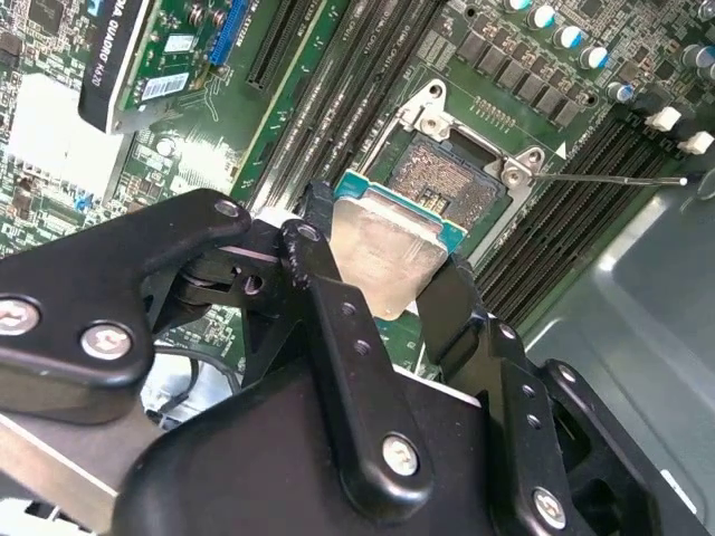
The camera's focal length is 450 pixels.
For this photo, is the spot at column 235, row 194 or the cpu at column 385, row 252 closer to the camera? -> Comparing the spot at column 235, row 194 with the cpu at column 385, row 252, the nearer to the camera is the cpu at column 385, row 252.
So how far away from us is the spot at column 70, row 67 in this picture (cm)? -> The range from the camera to the spot at column 70, row 67 is 18.8 cm.
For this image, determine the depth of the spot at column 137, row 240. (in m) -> The spot at column 137, row 240 has a depth from the camera of 0.079 m.
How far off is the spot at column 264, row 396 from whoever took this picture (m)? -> The spot at column 264, row 396 lies at roughly 0.067 m from the camera.
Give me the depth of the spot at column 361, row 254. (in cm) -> The estimated depth of the spot at column 361, row 254 from the camera is 14.5 cm.
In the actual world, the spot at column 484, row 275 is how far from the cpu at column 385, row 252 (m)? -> As the crow flies, the spot at column 484, row 275 to the cpu at column 385, row 252 is 0.104 m.
